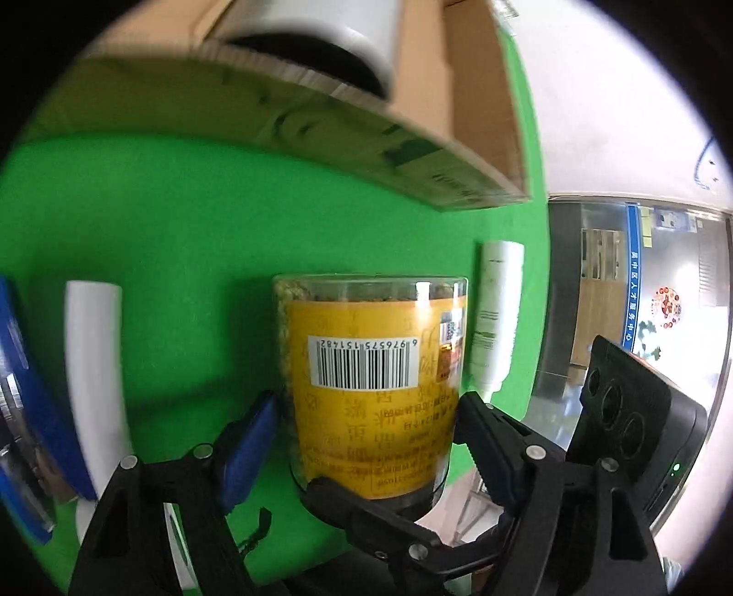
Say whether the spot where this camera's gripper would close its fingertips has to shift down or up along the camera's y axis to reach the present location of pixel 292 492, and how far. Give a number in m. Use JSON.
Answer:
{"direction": "down", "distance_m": 0.090}

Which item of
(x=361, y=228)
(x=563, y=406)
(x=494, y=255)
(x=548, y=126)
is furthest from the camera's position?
(x=563, y=406)

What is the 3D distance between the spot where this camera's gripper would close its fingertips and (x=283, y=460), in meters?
0.09

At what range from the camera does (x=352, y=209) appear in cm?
16.5

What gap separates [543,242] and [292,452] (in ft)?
1.76

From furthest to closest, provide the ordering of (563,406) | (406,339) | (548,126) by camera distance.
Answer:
(563,406) → (548,126) → (406,339)

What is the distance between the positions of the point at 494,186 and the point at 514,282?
0.14m

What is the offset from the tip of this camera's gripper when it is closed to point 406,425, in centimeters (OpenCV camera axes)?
(1.3, 0.3, -3.9)

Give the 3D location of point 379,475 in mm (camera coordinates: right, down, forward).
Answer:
(4, 59, 92)

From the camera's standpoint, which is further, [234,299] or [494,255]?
[494,255]

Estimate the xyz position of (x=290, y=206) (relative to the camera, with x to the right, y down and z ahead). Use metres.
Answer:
(-0.042, -0.058, 0.137)

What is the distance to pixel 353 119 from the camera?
8.8 cm

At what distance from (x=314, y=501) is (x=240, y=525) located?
107 millimetres

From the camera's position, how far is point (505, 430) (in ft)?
0.27

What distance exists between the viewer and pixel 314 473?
98 millimetres

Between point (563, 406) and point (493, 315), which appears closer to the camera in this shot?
point (493, 315)

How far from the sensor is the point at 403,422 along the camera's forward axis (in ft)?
0.30

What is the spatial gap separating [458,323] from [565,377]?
2.51 metres

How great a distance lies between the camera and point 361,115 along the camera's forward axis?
0.279 feet

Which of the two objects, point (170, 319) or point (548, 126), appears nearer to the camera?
point (170, 319)

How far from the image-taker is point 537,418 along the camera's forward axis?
6.955 feet

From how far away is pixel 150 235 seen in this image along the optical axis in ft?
0.30

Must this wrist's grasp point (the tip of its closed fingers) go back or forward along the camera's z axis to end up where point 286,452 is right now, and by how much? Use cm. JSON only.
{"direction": "forward", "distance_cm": 2.8}

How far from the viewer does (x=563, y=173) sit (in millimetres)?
1437

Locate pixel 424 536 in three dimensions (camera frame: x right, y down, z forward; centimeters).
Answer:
(1.9, 7.6, 7.4)

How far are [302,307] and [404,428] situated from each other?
54 millimetres

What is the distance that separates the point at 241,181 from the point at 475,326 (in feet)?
0.83
